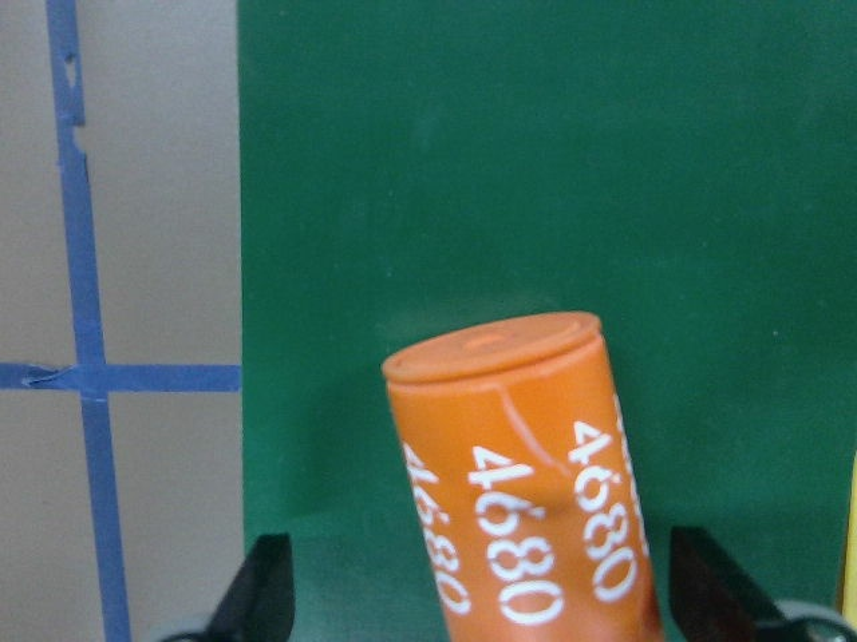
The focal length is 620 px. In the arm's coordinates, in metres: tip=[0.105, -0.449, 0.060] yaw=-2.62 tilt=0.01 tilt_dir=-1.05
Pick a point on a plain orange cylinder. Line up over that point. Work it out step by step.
Plain orange cylinder: pixel (506, 413)
Going straight down, the gripper lands at: (476, 544)
Gap right in the picture: about 0.005 m
Gap up in the picture: about 0.042 m
Picture right, in the arm's axes = (cos(yaw), sin(yaw)) = (cos(-2.62), sin(-2.62)) = (-0.867, -0.498)
Picture up, in the arm's axes = (-sin(yaw), cos(yaw)) = (0.498, -0.867)
Move = gap right * picture right + gap up * picture up = 0.005 * (-0.867, -0.498) + 0.042 * (0.498, -0.867) = (0.017, -0.039) m
Goal = tip + move = (0.105, -0.449) + (0.017, -0.039) = (0.122, -0.488) m
Distance to move = sqrt(0.017^2 + (-0.039)^2) = 0.043 m
Lined up already (within 0.02 m)? 0.043 >= 0.02, so no
